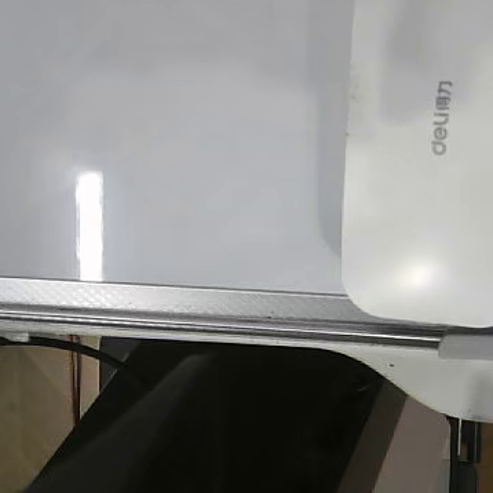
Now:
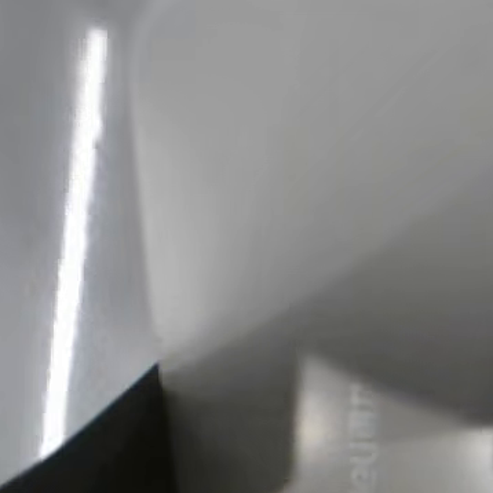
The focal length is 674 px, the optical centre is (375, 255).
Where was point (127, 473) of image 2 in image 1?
on the gripper
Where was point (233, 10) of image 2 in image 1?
out of view
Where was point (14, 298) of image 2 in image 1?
out of view
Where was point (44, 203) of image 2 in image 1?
out of view
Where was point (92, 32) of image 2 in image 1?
out of view
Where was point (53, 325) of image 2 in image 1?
out of view
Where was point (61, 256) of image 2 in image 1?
out of view
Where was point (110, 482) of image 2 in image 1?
on the gripper
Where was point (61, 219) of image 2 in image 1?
out of view
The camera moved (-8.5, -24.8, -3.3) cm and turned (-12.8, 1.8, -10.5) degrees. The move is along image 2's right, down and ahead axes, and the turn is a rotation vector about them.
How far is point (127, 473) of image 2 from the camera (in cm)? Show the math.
Same point in image 1: it moves with the camera, so can't triangulate
Depth: about 8.4 cm
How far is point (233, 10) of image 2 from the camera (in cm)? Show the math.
Same point in image 1: out of view, so can't triangulate
Depth: about 9.1 cm
